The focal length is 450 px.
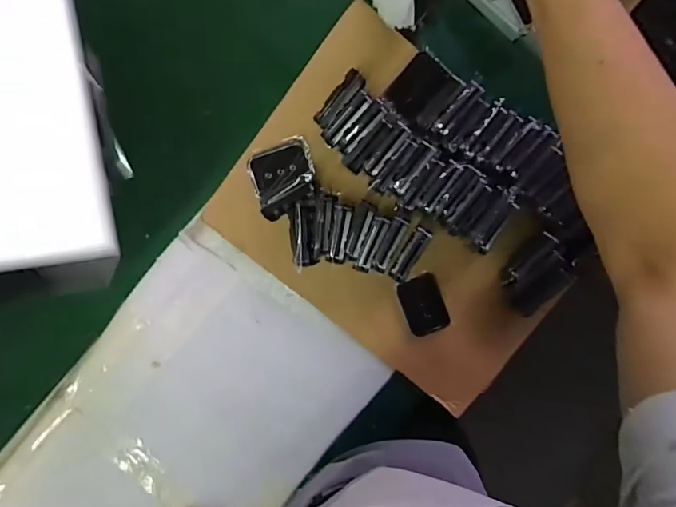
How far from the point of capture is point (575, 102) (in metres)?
0.297

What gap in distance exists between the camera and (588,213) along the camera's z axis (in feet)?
1.037

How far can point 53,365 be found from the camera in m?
0.863

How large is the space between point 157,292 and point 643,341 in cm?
62.0

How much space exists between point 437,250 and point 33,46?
518 mm

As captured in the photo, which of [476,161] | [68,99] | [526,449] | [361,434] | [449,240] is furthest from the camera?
[526,449]

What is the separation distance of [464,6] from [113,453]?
2.900 feet

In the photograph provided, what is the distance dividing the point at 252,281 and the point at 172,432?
0.280m

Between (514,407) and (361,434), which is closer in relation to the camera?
(361,434)

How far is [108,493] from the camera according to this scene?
731 millimetres

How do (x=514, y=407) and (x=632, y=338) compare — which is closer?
(x=632, y=338)

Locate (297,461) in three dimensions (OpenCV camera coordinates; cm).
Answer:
(-6.4, 32.9, 71.0)

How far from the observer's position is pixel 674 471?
0.224 m

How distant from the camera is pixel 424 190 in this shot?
0.597m

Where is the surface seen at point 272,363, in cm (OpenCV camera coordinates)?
(-10.3, 17.2, 70.2)

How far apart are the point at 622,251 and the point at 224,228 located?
52.7 centimetres

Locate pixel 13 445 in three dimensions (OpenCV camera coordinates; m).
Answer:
(-0.523, 0.309, 0.725)

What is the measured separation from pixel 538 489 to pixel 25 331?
97.1cm

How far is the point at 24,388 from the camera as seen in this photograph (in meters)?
0.833

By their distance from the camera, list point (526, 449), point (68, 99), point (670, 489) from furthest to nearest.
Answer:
point (526, 449) → point (68, 99) → point (670, 489)

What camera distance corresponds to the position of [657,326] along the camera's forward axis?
0.270m

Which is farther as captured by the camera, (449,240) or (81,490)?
(81,490)

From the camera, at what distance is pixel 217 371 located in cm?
70.7
